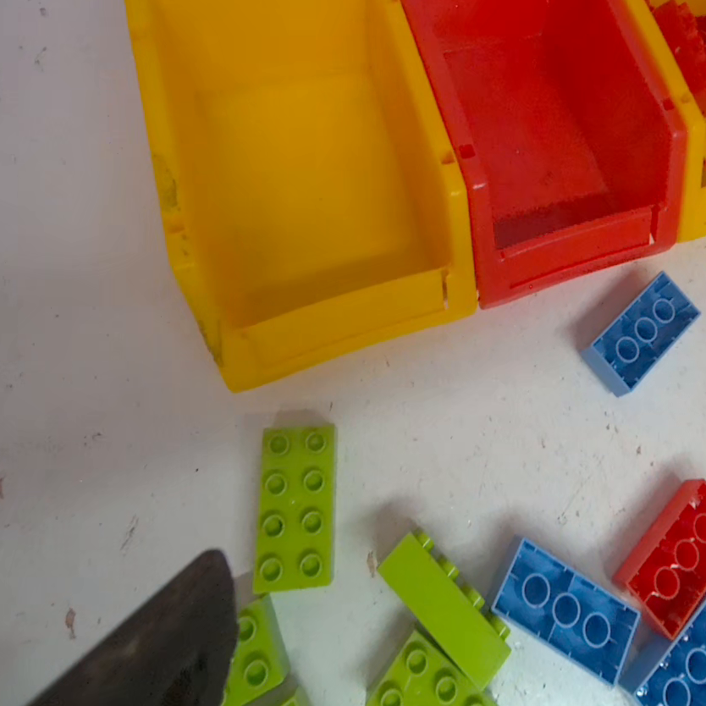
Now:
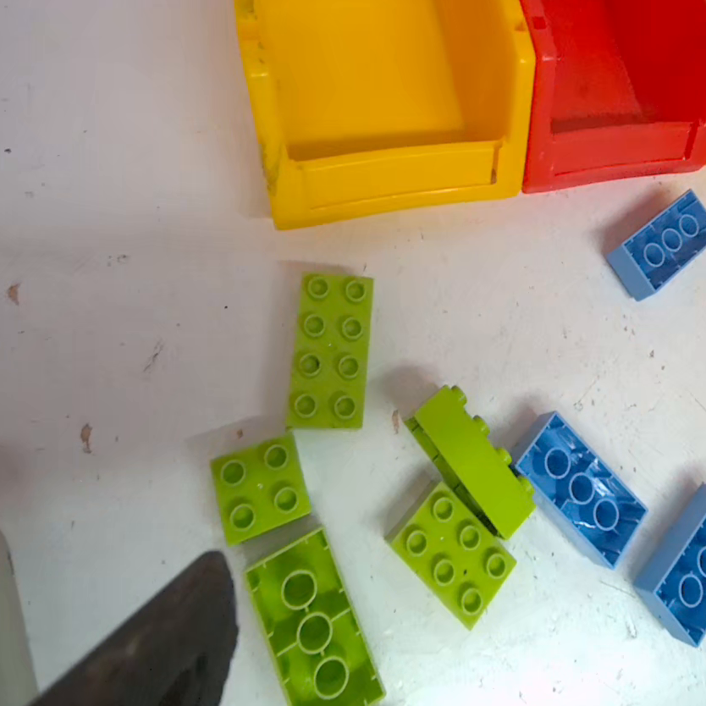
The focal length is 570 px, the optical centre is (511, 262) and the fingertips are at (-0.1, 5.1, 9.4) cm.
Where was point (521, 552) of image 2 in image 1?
[510, 689]
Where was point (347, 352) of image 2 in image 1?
[311, 507]
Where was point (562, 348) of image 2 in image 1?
[541, 459]
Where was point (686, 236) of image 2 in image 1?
[661, 323]
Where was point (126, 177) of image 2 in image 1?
[96, 355]
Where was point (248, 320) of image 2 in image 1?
[219, 480]
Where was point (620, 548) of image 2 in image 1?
[616, 662]
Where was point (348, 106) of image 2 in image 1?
[299, 247]
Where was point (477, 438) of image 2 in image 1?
[443, 584]
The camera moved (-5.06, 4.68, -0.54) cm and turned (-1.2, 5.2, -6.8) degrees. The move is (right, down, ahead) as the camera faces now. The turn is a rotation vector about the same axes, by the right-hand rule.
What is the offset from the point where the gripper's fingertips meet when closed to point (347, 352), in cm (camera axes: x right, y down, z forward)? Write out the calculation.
Match in image 1: (311, 507)
Lens distortion: small
Corrected for the turn = (311, 507) rotated by (1.2, -5.2, 6.8) degrees = (225, 473)
Parallax in x = 225 - 347 = -122 px
Pixels from centre = 225 - 511 = -286 px
Depth = (focal length * move right - pixels from centre * move ahead) / parallax = (570 * (-5.06) - (-286) * (-0.54)) / (-122) = (-2884.2 - 154.44) / (-122) = -3038.64 / (-122) = 24.9 cm
Right of the camera ~ -7.1 cm
Down from the camera ~ 3.6 cm
From the fingertips = (right, down, depth) - fingertips = (-7.1, 3.6, 24.9) - (-0.1, 5.1, 9.4) = (-7.0, -1.5, 15.5) cm
Between the fingers? no
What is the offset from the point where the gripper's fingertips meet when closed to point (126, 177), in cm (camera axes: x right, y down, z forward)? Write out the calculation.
Match in image 1: (96, 355)
Lens distortion: small
Corrected for the turn = (96, 355) rotated by (1.2, -5.2, 6.8) degrees = (4, 293)
Parallax in x = 4 - 126 = -122 px
Pixels from centre = 4 - 511 = -507 px
Depth = (focal length * move right - pixels from centre * move ahead) / parallax = (570 * (-5.06) - (-507) * (-0.54)) / (-122) = (-2884.2 - 273.78) / (-122) = -3157.98 / (-122) = 25.9 cm
Right of the camera ~ -17.6 cm
Down from the camera ~ -3.6 cm
From the fingertips = (right, down, depth) - fingertips = (-17.6, -3.6, 25.9) - (-0.1, 5.1, 9.4) = (-17.5, -8.7, 16.5) cm
Between the fingers? no
